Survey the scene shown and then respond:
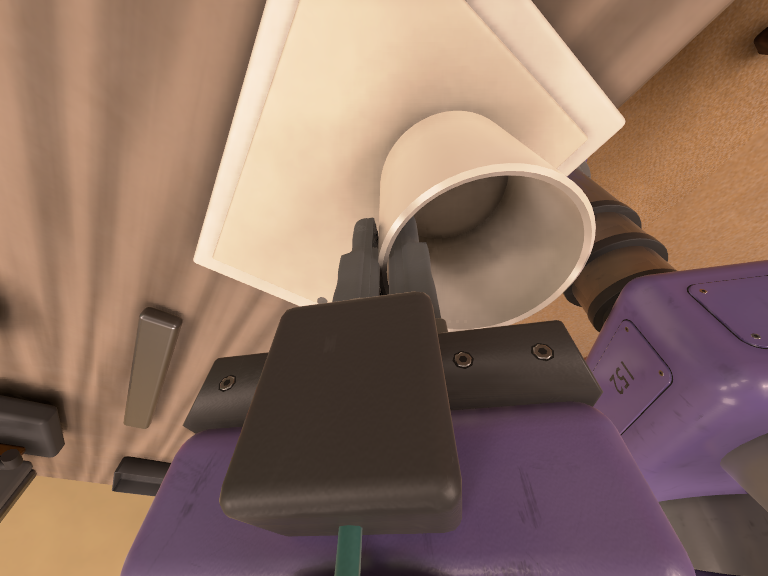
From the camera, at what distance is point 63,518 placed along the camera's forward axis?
4.581ft

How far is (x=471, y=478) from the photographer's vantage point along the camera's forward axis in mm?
50

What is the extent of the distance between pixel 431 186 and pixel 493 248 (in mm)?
100

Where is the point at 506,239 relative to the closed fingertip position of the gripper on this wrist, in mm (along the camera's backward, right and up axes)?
(-22, 73, 3)

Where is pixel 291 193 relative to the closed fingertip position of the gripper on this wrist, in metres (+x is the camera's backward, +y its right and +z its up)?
(-0.054, -0.070, 0.042)

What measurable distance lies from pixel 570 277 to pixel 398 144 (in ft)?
0.367

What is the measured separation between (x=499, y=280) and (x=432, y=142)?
3.35 inches

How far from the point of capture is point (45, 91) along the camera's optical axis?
7.33 inches

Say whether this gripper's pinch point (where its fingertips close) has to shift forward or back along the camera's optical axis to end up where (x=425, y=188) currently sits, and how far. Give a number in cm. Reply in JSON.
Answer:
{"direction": "back", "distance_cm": 5.4}

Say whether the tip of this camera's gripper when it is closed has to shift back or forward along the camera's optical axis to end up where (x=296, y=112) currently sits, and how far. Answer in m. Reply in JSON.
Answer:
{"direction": "forward", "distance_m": 0.019}

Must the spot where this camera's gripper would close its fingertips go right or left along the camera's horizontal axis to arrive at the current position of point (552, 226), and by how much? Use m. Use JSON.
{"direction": "right", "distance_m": 0.079}

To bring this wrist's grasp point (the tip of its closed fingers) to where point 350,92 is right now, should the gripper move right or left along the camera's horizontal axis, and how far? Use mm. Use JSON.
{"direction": "left", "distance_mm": 22}

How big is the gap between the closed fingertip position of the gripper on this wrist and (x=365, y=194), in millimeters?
70

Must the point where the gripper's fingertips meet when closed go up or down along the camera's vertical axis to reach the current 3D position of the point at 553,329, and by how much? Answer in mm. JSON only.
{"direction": "down", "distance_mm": 37}

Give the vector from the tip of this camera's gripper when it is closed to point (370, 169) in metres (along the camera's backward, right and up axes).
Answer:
(-0.042, -0.012, 0.054)

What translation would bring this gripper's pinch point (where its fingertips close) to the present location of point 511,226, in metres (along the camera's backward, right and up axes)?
(-0.021, 0.076, 0.011)

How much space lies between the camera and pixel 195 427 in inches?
2.73

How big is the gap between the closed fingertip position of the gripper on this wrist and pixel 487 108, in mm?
102

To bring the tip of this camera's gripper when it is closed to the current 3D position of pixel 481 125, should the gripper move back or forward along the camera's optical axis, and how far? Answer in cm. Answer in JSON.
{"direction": "back", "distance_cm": 2.2}

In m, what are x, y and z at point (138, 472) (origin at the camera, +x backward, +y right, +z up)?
(-0.671, -0.573, -0.431)
